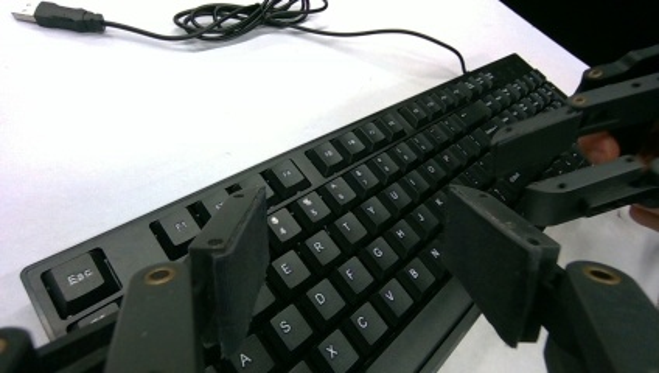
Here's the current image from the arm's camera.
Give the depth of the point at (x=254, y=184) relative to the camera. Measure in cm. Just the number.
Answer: 16.2
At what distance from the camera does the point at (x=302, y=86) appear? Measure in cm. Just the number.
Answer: 25.1
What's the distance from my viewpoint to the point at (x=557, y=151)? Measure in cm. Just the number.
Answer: 16.6
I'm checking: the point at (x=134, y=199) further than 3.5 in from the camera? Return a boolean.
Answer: true
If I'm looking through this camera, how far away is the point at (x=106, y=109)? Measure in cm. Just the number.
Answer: 18.7
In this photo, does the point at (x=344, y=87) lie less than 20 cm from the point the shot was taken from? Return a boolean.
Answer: false
